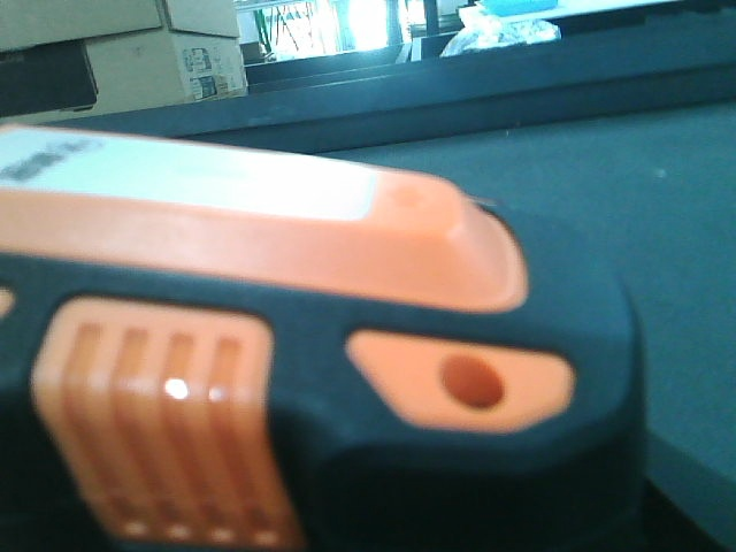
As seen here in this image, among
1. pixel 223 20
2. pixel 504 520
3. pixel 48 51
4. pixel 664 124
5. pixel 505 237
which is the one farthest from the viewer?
pixel 223 20

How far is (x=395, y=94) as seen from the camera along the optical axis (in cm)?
67.0

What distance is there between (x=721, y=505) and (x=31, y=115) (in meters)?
0.849

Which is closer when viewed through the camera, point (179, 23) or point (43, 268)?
point (43, 268)

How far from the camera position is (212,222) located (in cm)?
6.9

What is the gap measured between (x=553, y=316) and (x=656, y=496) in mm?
29

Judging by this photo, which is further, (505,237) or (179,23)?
(179,23)

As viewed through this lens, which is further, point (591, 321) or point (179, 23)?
point (179, 23)

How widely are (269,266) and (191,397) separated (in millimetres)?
17

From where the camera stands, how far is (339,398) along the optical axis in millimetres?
56

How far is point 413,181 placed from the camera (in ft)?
0.268

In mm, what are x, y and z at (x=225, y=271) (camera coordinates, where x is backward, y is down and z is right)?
(-64, 2, -16)

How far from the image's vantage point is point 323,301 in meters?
0.062

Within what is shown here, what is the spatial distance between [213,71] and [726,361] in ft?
2.399

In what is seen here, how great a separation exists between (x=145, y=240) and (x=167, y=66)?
0.719 m

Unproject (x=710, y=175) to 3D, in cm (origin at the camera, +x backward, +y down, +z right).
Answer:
(-48.2, -6.8, 28.8)

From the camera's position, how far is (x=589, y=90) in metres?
0.647

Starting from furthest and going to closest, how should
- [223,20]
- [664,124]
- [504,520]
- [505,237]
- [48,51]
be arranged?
[223,20] > [48,51] > [664,124] > [505,237] > [504,520]

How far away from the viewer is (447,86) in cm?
66.0

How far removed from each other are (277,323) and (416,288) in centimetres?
1.6

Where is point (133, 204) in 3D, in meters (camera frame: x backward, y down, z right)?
(-0.070, -0.006, -0.029)

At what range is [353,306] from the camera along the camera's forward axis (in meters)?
0.062

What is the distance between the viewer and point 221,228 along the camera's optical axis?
6.8 centimetres
